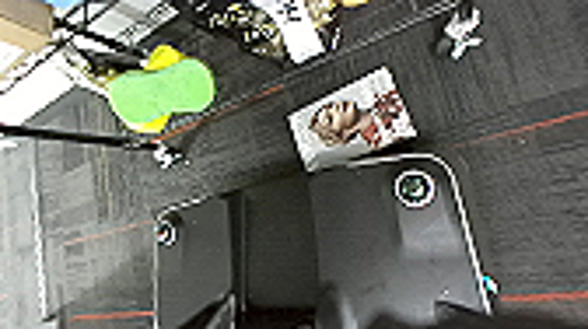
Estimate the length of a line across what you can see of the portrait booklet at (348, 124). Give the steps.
True size ≈ 26.9 cm
Edges: (300, 146), (402, 100)
Size in the image = √((402 - 300)² + (146 - 100)²) = 112 px
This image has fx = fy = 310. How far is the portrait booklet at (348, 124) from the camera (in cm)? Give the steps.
Distance = focal length × true size / size in the image = 310 × 26.9 / 112 = 74.5 cm
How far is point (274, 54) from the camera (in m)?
0.595
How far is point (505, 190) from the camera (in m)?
0.634
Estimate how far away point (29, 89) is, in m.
1.189
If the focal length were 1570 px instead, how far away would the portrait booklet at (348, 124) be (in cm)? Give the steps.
Distance = focal length × true size / size in the image = 1570 × 26.9 / 112 = 377.1 cm
